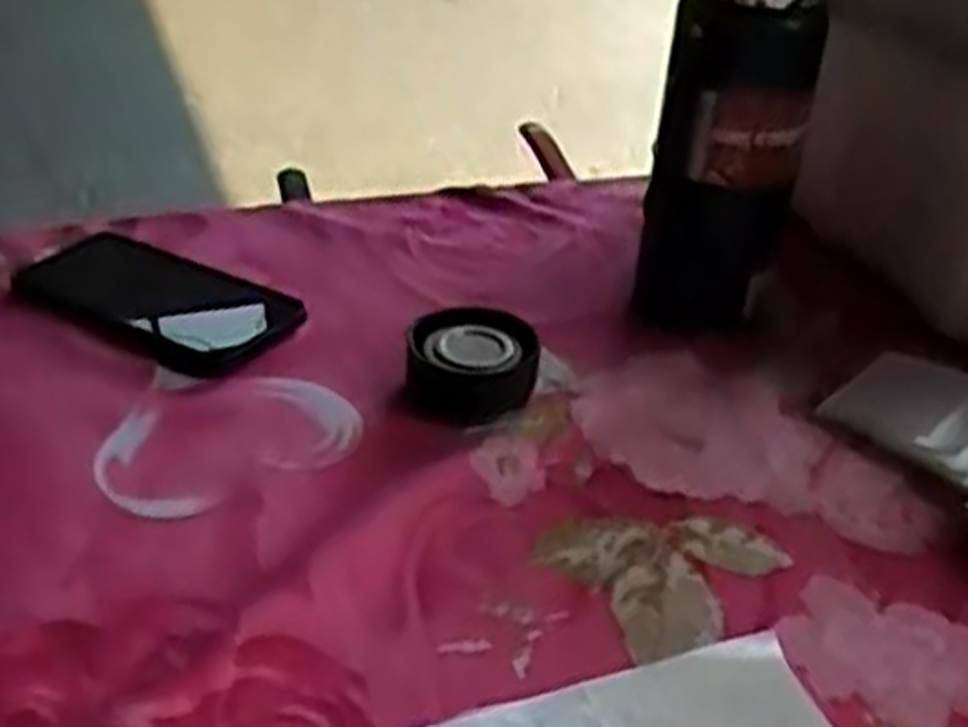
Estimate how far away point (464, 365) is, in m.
0.643
